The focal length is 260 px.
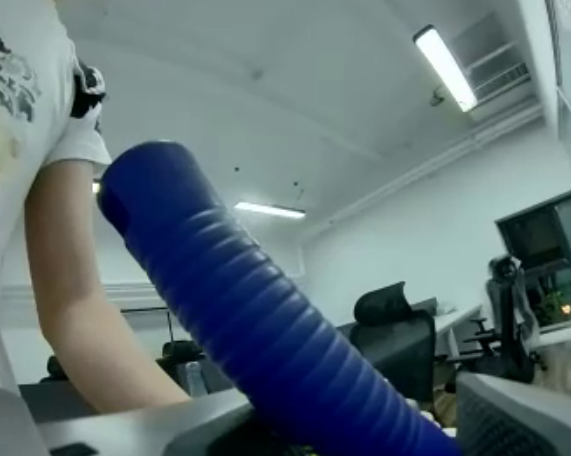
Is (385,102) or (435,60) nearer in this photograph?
(435,60)

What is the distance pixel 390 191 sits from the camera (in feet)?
13.396

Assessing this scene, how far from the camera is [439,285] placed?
11.174ft

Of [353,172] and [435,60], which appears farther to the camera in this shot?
[353,172]

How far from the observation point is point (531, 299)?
248.8cm

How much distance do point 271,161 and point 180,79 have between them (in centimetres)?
180.8

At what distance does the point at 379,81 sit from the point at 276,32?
134.8 cm

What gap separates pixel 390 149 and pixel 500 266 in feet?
9.051

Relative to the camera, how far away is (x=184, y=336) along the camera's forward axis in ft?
15.012

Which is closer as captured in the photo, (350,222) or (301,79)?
(301,79)

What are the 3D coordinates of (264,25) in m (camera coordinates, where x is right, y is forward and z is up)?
(-0.313, 2.290, 1.901)

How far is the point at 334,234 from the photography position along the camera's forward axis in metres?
5.196

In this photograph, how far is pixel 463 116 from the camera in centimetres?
312.4

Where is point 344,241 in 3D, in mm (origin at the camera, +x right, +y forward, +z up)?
(1116, 4972, -264)

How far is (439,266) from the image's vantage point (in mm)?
3434

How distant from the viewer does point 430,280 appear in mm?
3527

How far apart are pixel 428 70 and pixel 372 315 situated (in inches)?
121.15

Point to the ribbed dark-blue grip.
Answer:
[276, 336]
